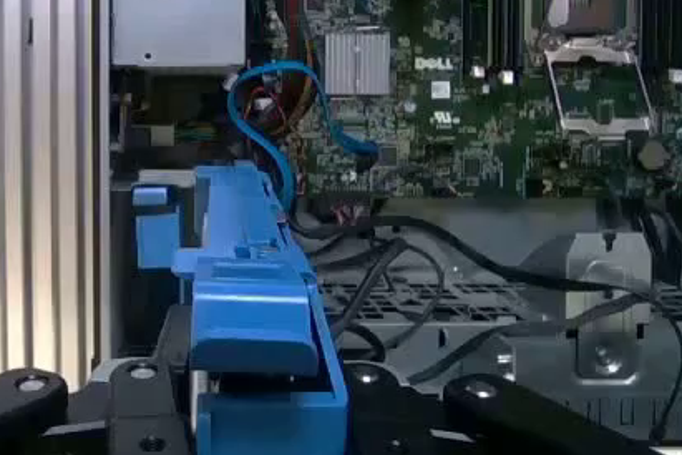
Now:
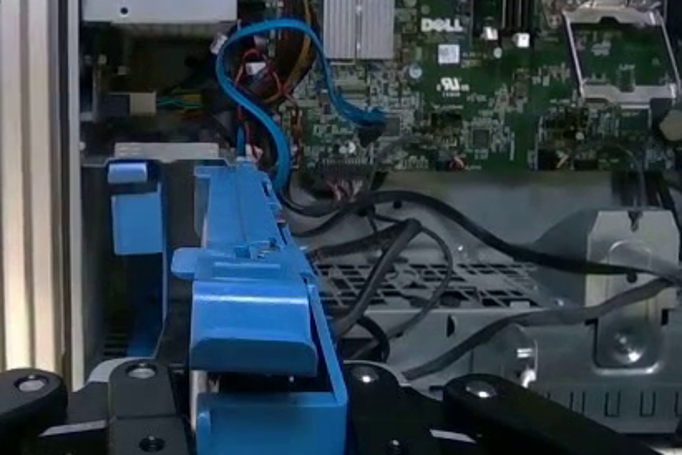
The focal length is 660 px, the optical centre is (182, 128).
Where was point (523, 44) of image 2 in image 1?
[508, 80]
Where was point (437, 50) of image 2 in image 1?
[430, 86]
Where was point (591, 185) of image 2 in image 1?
[577, 210]
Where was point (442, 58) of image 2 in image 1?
[434, 94]
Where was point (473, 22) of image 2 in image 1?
[463, 61]
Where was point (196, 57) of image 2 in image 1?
[210, 94]
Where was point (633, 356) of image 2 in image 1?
[611, 367]
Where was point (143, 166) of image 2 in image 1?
[163, 190]
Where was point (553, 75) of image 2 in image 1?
[538, 109]
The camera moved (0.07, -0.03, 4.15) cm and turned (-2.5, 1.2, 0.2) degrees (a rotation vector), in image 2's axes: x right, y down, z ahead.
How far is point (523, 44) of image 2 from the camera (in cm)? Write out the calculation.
In image 1: (508, 80)
Lens distortion: small
Without the rotation = (508, 80) rotated by (2.5, -1.2, -0.2) degrees = (492, 50)
Disparity in x = 492 − 523 = -31 px
Pixels from centre = 492 − 182 = 310 px
Depth = (focal length × move right − pixels from centre × move ahead) / disparity = (660 × 0.07 − 310 × 4.15) / (-31) = (46.2 − 1286.5) / (-31) = -1240.3 / (-31) = 40.0 cm
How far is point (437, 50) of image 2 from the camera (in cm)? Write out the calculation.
In image 1: (430, 86)
Lens distortion: small
Without the rotation = (430, 86) rotated by (2.5, -1.2, -0.2) degrees = (415, 57)
Disparity in x = 415 − 437 = -22 px
Pixels from centre = 415 − 182 = 233 px
Depth = (focal length × move right − pixels from centre × move ahead) / disparity = (660 × 0.07 − 233 × 4.15) / (-22) = (46.2 − 966.95) / (-22) = -920.75 / (-22) = 41.9 cm
